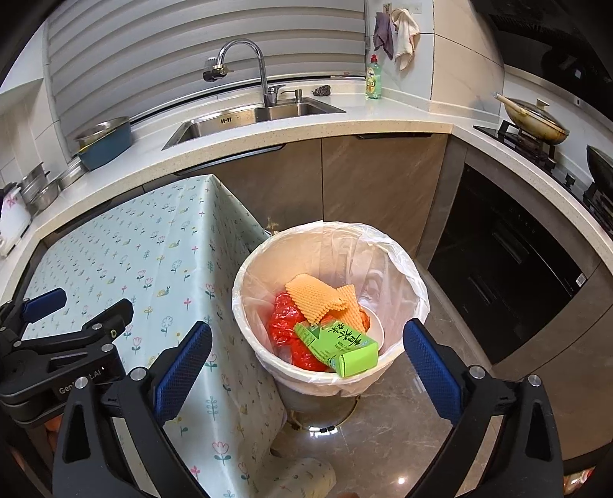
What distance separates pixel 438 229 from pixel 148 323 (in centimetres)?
106.4

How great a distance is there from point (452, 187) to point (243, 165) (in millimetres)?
756

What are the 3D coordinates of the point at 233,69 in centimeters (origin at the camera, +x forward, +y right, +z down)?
(80.1, -34.0, -86.2)

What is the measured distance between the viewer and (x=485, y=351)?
2.464 ft

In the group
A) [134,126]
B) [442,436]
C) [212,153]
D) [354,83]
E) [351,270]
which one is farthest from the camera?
[354,83]

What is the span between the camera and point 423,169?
30.05 inches

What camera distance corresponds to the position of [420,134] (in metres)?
0.647

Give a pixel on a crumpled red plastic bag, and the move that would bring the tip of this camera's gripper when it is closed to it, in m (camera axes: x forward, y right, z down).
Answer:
(284, 325), offset (0.237, -0.039, 0.071)

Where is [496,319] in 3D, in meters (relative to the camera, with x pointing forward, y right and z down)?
(0.685, 0.731, 0.240)

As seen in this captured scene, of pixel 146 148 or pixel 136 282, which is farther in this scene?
pixel 146 148

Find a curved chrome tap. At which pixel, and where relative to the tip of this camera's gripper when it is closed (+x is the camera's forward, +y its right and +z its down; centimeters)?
(263, 71), offset (59.9, -18.0, -78.2)

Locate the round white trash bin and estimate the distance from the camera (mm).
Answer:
(411, 276), 299 mm

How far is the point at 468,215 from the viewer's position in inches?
29.04

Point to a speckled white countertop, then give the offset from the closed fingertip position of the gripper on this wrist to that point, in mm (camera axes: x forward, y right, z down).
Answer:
[345, 128], offset (442, 99, -386)

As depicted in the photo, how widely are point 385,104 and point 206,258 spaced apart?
2.950 feet

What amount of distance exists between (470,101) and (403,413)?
1.366 m

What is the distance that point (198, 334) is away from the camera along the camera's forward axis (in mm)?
98

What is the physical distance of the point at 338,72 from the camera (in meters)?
0.945

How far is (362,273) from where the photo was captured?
0.402 metres

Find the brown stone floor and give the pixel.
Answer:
[402,433]

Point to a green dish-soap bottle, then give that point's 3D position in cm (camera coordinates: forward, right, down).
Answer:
(373,79), at (80.2, 28.9, -78.6)

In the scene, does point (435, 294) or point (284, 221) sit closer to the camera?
point (284, 221)

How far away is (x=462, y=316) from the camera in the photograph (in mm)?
896
